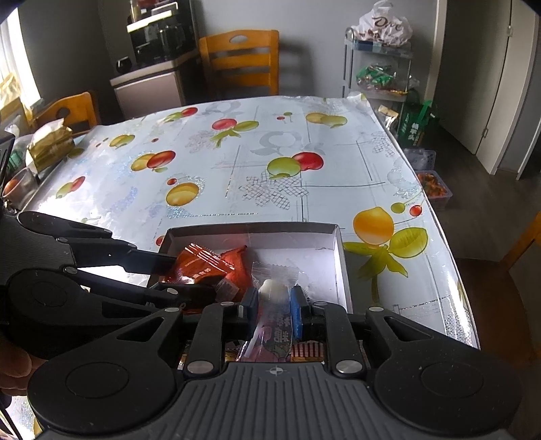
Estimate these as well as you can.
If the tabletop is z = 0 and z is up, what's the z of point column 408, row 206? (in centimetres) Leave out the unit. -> 1.8
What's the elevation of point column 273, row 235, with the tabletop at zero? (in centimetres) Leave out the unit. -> 2.2
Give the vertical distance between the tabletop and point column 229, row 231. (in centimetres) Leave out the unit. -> 2.8
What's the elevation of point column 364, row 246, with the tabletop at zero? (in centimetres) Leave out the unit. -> 0.0
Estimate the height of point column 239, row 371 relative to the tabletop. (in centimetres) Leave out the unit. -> 17.6
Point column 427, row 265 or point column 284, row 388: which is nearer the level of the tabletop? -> point column 427, row 265
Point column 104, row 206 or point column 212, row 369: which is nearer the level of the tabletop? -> point column 104, row 206
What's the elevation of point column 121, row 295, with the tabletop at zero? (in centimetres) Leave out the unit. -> 13.7
